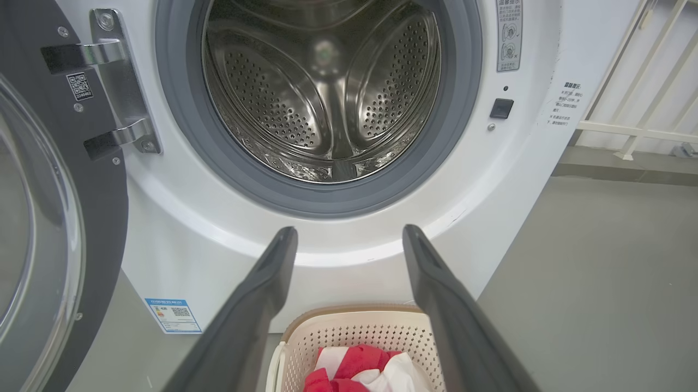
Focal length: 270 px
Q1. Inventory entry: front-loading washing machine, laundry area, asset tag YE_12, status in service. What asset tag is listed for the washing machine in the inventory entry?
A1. Asset tag YE_12

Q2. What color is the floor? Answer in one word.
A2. Gray

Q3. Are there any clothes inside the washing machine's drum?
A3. No, the part of the drum in view looks empty.

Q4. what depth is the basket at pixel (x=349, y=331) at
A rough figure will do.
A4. 0.46 meters

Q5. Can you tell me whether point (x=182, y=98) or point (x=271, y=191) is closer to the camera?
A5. point (x=182, y=98)

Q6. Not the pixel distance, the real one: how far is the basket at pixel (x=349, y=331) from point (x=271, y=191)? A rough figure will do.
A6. 0.28 meters

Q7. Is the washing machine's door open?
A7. Yes, the door is swung open to the left.

